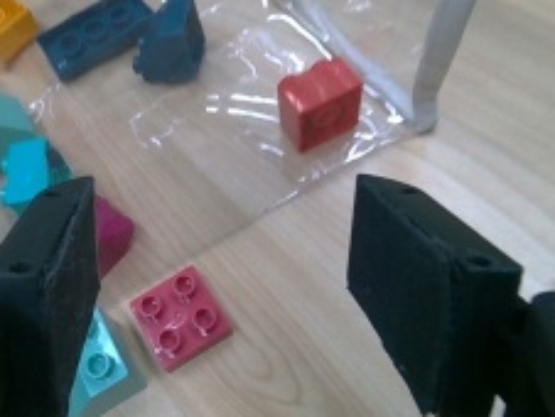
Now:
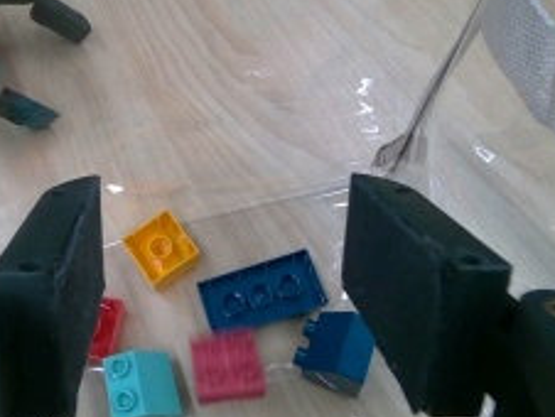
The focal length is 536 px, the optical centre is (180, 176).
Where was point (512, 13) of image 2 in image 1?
out of view
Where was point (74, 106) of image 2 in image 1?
out of view
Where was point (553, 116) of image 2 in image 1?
out of view
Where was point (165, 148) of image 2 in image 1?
out of view
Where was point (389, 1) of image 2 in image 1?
out of view
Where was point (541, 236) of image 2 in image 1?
out of view
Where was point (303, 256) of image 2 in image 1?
out of view
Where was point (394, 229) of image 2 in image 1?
on the gripper
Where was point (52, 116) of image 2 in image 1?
out of view
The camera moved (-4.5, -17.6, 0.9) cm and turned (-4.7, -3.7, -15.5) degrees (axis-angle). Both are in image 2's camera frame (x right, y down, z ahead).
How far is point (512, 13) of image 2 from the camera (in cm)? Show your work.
In image 1: out of view, so can't triangulate
Estimated depth ~ 15.5 cm
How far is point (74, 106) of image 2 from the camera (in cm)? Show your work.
In image 1: out of view, so can't triangulate
Estimated depth ~ 36.8 cm
